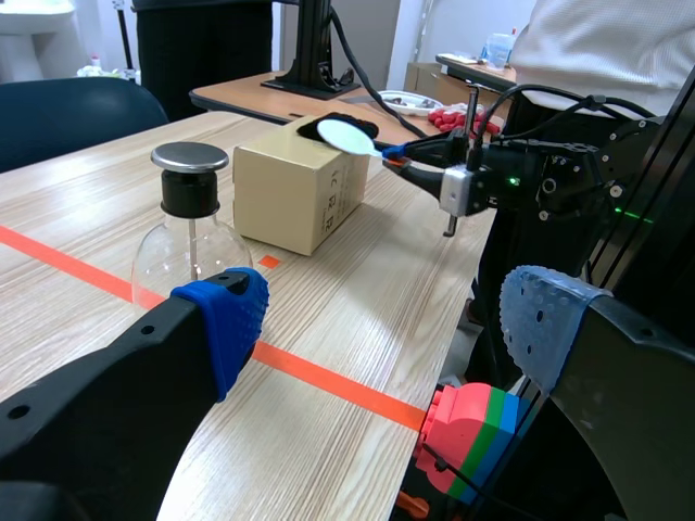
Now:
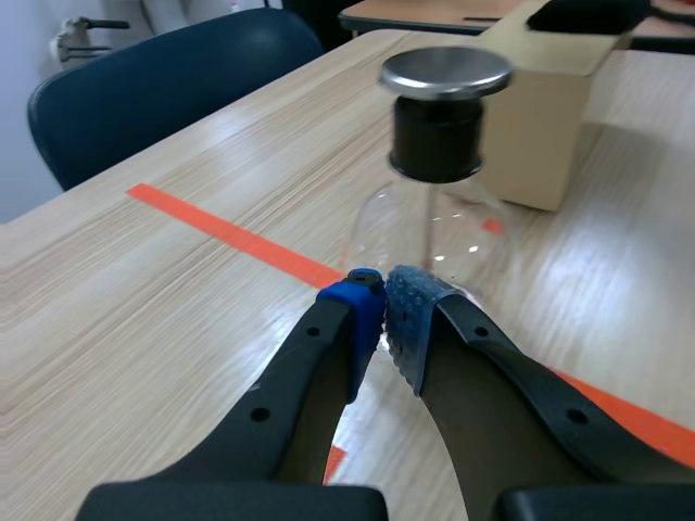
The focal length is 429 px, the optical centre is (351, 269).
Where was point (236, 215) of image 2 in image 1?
[60, 243]
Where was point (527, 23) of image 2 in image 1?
[297, 130]
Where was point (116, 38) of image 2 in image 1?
out of view
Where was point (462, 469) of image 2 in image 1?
on the gripper
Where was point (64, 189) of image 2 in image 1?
out of view
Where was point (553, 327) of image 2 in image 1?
[287, 325]
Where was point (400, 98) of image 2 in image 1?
[165, 170]
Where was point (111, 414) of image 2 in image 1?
out of view
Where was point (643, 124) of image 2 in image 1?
[386, 206]
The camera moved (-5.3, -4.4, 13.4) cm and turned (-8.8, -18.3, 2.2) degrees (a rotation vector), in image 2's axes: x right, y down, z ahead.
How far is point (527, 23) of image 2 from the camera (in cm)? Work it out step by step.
Same point in image 1: (297, 130)
Lens distortion: small
Corrected for the turn = (297, 130) rotated by (8.8, 18.3, -2.2) degrees = (429, 50)
Shift in x = 429 − 527 = -98 px
Pixels from centre = 429 − 351 = 78 px
Depth = (focal length × move right − pixels from centre × move ahead) ÷ shift = (429 × (-5.3) − 78 × 13.4) ÷ (-98) = (-2273.7 − 1045.2) ÷ (-98) = -3318.9 ÷ (-98) = 33.9 cm
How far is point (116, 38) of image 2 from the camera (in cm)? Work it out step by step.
Same point in image 1: out of view, so can't triangulate
Depth by eye ≈ 203.6 cm
